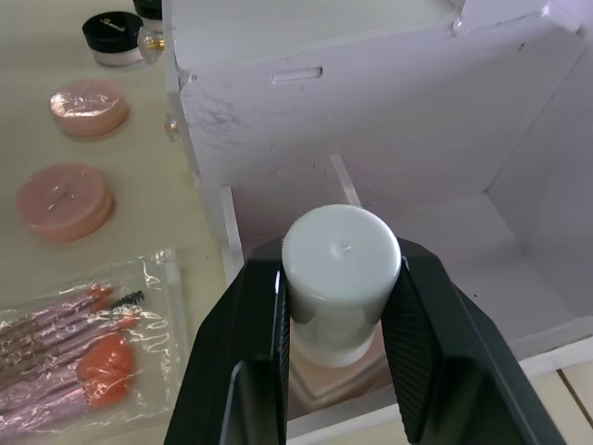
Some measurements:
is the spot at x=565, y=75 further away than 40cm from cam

no

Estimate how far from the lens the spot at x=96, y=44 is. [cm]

About 30.8cm.

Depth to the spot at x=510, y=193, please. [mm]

Approximately 206mm.

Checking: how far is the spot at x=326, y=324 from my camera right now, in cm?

About 8.1cm.

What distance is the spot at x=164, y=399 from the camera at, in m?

Around 0.170m.

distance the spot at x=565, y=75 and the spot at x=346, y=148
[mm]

roughly 100mm

